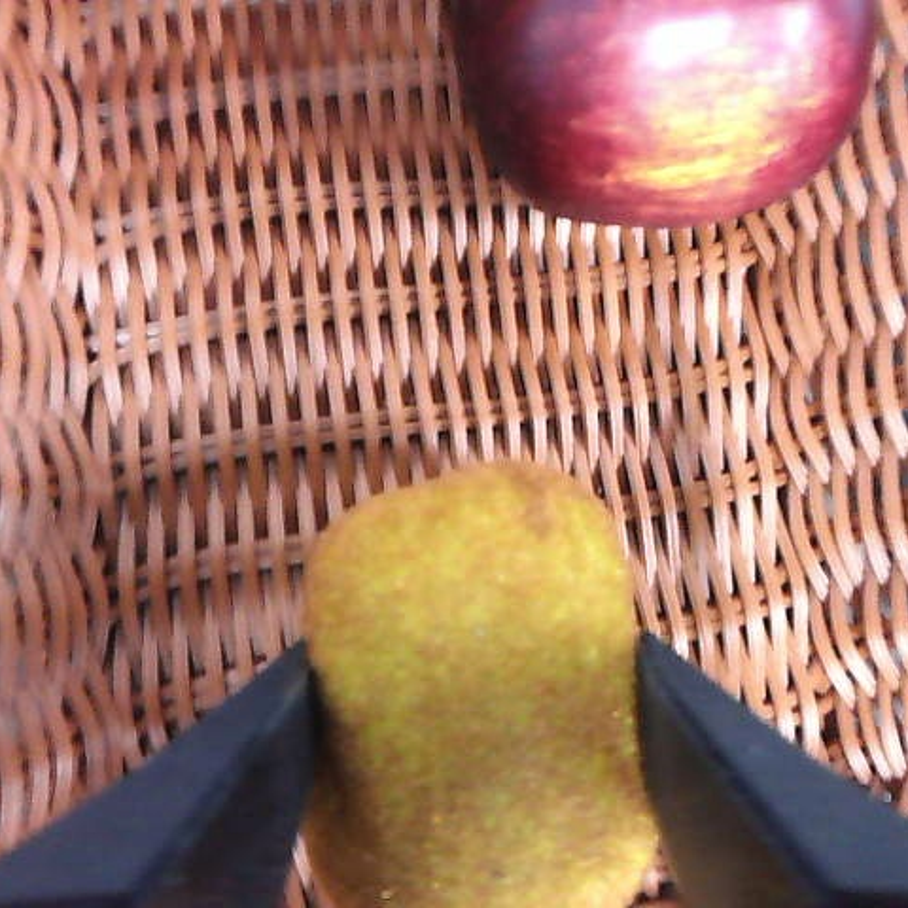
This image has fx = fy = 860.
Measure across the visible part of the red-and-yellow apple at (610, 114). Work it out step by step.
True span: about 6.1 cm
Opposite edges: (470, 114), (857, 114)
Apparent span = 857 - 470 = 387 px
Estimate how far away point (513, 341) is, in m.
0.168
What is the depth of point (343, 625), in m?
0.111
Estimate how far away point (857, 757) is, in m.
0.163
